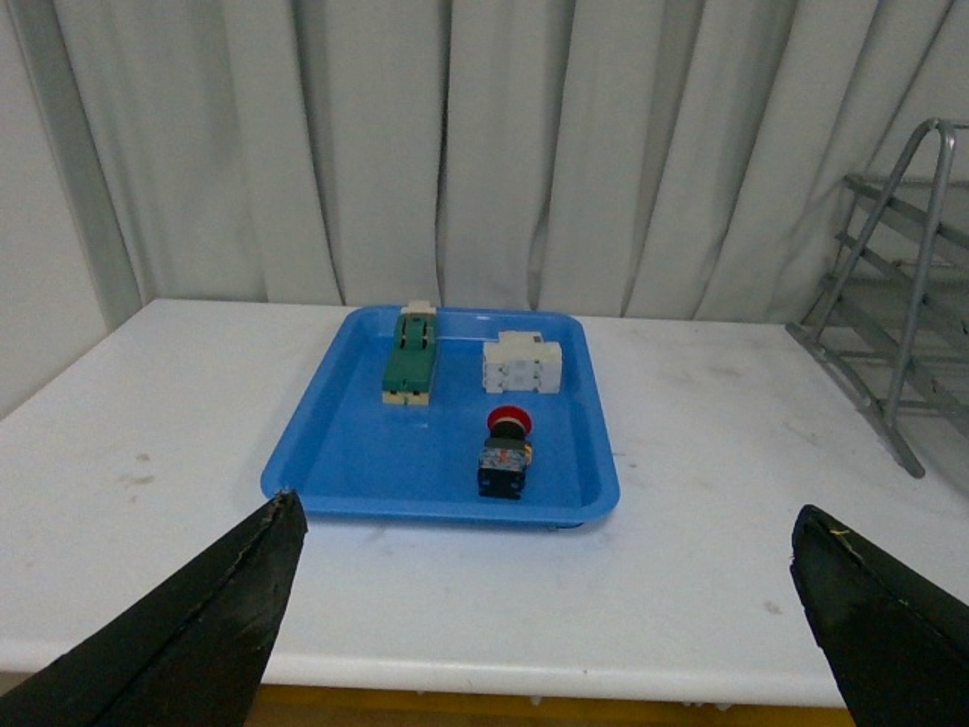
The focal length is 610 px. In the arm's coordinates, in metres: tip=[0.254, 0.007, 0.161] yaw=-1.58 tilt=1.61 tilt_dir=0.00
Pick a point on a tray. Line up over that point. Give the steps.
Tray: pixel (339, 464)
Spot straight below the gripper: below the picture
Error right in the picture ≈ -0.121 m
Error up in the picture ≈ 0.329 m
Picture right, in the arm's axes = (cos(yaw), sin(yaw)) = (cos(-1.58), sin(-1.58)) = (-0.009, -1.000)
Picture up, in the arm's axes = (-sin(yaw), cos(yaw)) = (1.000, -0.009)
Move = error right × picture right + error up × picture up = -0.121 × (-0.009, -1.000) + 0.329 × (1.000, -0.009) = (0.330, 0.118) m
Target = tip + move = (0.254, 0.007) + (0.330, 0.118) = (0.584, 0.125) m
Length of the move = √(0.330² + 0.118²) = 0.350 m
Lined up before the move (within 0.02 m)? 0.350 ≥ 0.02, so no
